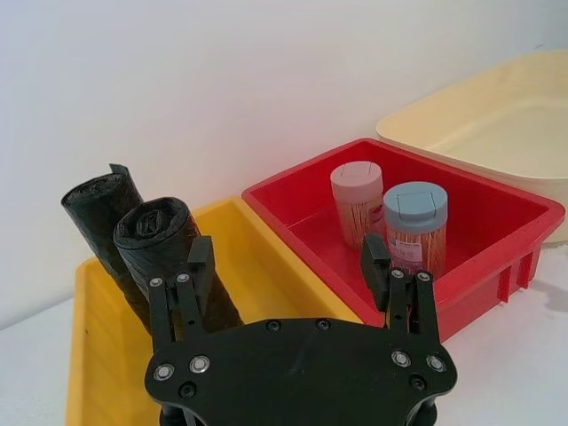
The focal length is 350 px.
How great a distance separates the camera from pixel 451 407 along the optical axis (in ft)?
0.773

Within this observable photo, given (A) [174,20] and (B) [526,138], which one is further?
(B) [526,138]

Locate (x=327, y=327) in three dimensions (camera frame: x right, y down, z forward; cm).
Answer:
(1.5, 3.7, 11.6)

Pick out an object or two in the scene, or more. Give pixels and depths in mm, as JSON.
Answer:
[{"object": "yellow bin", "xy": [90, 356], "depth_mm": 266}]

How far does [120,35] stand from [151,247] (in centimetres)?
26.1

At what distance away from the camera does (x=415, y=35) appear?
481 mm

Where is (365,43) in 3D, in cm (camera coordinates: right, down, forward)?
(10.7, -22.3, 45.2)

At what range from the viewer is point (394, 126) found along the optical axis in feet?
1.575

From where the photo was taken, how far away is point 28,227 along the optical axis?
368 mm

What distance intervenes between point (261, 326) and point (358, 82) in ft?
1.418

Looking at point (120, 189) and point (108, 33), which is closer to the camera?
point (120, 189)

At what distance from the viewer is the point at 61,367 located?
1.091 feet

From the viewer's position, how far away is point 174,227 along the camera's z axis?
18.3 cm

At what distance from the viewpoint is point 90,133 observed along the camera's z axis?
14.02 inches

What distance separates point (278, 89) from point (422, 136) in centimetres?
22.9

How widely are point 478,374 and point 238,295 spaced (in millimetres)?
222

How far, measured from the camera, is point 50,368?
0.334 metres

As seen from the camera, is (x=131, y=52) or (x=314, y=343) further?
(x=131, y=52)
